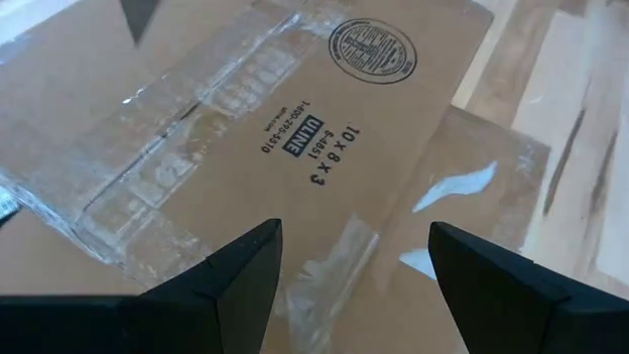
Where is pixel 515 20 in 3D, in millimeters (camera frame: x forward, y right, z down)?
(361, 226, -176)

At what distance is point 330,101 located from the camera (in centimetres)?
17.7

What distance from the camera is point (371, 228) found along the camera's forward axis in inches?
5.68

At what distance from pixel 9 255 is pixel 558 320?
28.3 centimetres

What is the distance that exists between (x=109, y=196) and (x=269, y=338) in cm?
9.1

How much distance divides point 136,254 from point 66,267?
11.9cm

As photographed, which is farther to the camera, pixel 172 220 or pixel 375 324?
pixel 375 324

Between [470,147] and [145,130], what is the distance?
24.0 centimetres

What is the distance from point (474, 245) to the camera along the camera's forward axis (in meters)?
0.082

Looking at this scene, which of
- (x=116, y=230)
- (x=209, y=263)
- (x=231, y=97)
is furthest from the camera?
(x=231, y=97)

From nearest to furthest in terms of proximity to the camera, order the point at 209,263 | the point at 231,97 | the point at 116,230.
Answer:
the point at 209,263, the point at 116,230, the point at 231,97

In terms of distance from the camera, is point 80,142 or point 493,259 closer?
point 493,259

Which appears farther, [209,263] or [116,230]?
[116,230]

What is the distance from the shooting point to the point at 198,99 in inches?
6.76

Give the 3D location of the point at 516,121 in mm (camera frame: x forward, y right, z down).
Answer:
(287, 180, -49)

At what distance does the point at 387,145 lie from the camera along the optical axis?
0.167 m

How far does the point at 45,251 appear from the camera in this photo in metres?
0.210

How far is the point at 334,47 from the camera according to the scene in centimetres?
19.5

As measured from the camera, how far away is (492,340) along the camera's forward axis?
0.222ft

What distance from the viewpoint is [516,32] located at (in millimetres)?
350

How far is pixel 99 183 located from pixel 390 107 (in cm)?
14.7

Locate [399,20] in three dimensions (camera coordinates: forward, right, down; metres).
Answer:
(0.209, 0.055, -0.101)

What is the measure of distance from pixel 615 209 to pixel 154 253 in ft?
1.043
